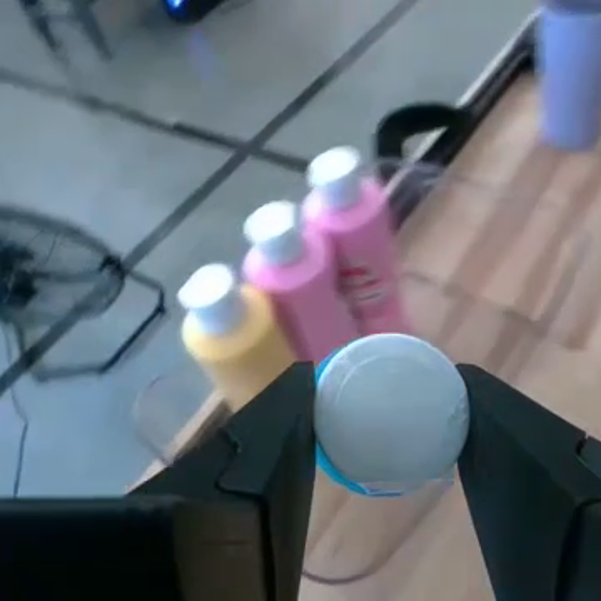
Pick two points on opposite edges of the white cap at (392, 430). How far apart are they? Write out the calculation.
Real span ≈ 2.7 cm
Endpoints: (392, 334), (392, 496)
Apparent span = 496 − 334 = 162 px
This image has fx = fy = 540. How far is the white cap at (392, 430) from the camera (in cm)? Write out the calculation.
Depth = focal length × real span ÷ apparent span = 540 × 2.7 ÷ 162 = 9.0 cm
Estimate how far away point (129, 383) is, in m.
1.541
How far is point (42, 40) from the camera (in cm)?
341.2
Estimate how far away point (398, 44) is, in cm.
249.8
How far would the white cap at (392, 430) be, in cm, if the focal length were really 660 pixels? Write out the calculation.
Depth = focal length × real span ÷ apparent span = 660 × 2.7 ÷ 162 = 11.0 cm
